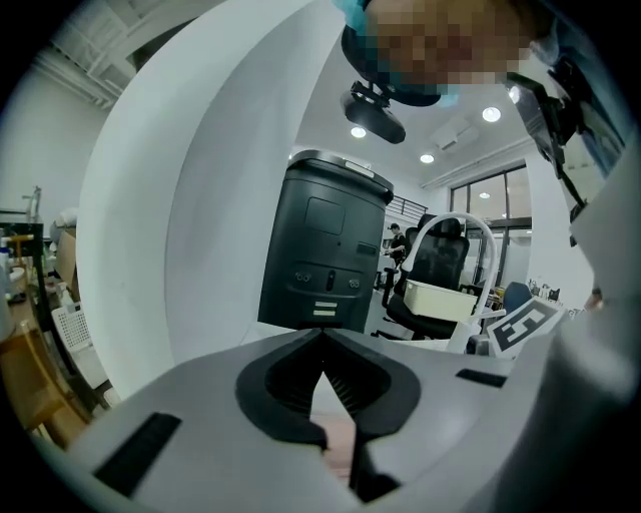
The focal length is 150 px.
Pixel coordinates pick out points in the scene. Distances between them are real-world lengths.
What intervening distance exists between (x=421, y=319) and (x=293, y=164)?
898 mm

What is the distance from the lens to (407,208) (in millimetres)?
5867

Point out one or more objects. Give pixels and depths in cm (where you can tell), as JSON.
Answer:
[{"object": "dish", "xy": [341, 442]}, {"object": "black bin", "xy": [326, 251], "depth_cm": 58.3}]

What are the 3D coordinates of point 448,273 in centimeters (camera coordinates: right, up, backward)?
(93.9, -12.3, -92.5)

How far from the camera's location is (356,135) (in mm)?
4471

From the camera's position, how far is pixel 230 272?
0.497 feet

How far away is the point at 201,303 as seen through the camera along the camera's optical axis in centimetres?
10.4

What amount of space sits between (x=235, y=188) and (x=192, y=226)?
6.0cm

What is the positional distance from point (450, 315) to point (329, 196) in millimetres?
815

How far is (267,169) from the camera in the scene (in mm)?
185

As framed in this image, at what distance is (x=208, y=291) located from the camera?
11.3 cm

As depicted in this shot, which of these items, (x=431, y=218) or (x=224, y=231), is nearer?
(x=224, y=231)

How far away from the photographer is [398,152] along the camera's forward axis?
4.777m

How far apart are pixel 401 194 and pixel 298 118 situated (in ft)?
22.669

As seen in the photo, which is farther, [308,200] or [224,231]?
[308,200]

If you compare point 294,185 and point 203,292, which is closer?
point 203,292

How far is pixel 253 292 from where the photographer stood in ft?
0.830

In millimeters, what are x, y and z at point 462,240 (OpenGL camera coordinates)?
(1091, 121, -918)
